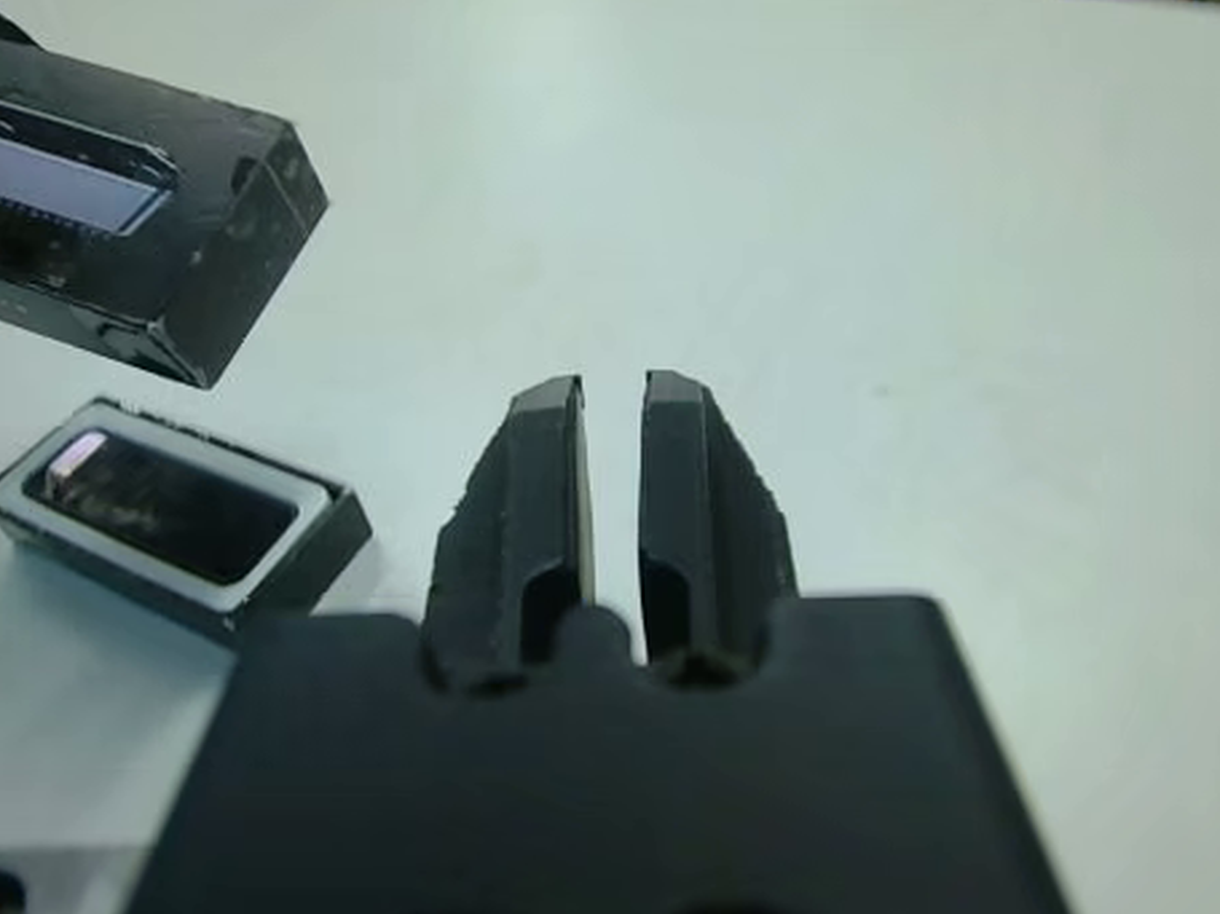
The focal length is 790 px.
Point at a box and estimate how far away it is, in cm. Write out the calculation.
Pixel: (323, 542)
Edge pixels: (134, 599), (209, 439)
Span in the image = √((209 − 134)² + (599 − 439)²) = 177 px
Real span ≈ 5.0 cm
Distance from the camera = focal length × real span ÷ span in the image = 790 × 5.0 ÷ 177 = 22.3 cm
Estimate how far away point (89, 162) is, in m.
0.175
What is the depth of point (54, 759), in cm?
19.7
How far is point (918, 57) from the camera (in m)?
0.454
